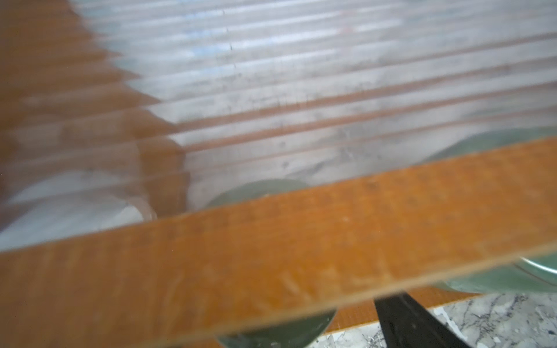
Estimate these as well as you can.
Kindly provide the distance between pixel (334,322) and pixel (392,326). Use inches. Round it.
About 3 in
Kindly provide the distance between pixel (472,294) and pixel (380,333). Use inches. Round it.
About 3 in
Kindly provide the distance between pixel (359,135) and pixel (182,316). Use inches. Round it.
About 9 in
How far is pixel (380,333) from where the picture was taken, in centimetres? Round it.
About 16 cm
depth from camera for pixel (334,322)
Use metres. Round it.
About 0.14 m
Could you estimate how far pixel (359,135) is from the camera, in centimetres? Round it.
About 22 cm
